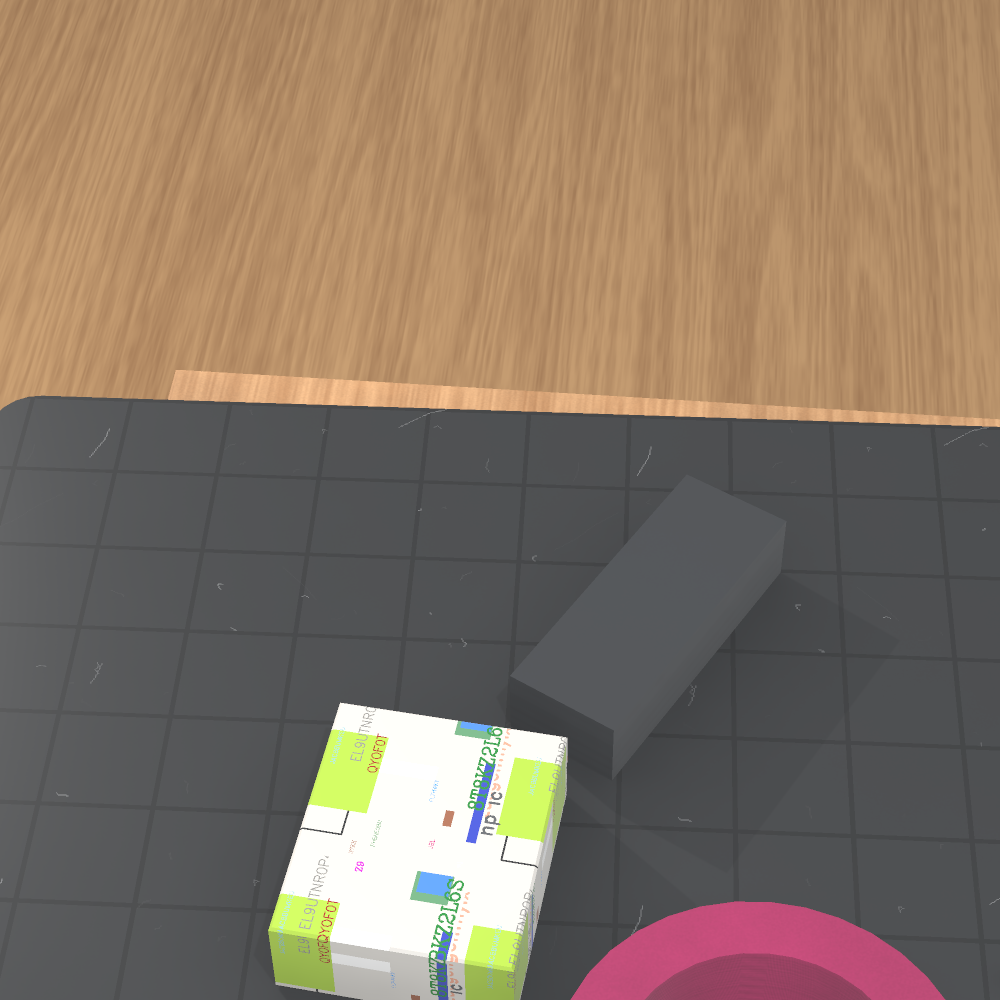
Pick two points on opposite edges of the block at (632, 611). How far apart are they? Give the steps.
Physical span ≈ 4.4 cm
Edges: (594, 580), (702, 667)
Span in pixels = √((702 - 594)² + (667 - 580)²) = 139 px
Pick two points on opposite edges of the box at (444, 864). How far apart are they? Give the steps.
Physical span ≈ 7.3 cm
Edges: (297, 839), (546, 882)
Span in pixels = √((546 - 297)² + (882 - 839)²) = 253 px
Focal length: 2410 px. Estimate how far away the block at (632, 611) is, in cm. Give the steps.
Distance from the camera = focal length × physical span / span in pixels = 2410 × 4.4 / 139 = 76.3 cm
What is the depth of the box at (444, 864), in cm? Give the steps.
Distance from the camera = focal length × physical span / span in pixels = 2410 × 7.3 / 253 = 69.5 cm
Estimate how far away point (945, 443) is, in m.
0.835
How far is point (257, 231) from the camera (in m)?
2.023
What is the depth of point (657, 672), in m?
0.734
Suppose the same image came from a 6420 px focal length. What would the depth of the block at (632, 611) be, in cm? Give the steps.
Distance from the camera = focal length × physical span / span in pixels = 6420 × 4.4 / 139 = 203.2 cm
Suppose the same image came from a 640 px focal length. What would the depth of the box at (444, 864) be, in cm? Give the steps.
Distance from the camera = focal length × physical span / span in pixels = 640 × 7.3 / 253 = 18.5 cm
